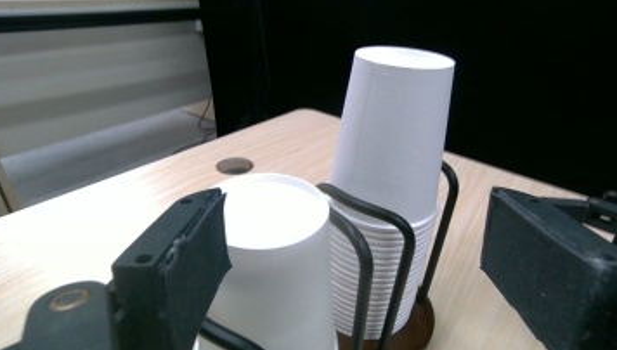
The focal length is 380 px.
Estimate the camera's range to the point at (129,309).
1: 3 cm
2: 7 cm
2
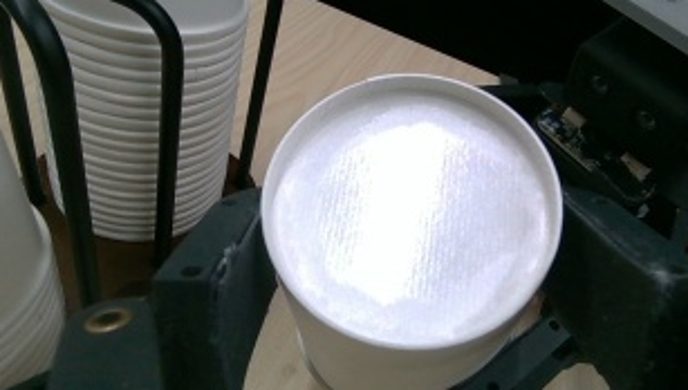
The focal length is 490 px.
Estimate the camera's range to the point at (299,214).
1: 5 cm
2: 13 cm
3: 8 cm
3
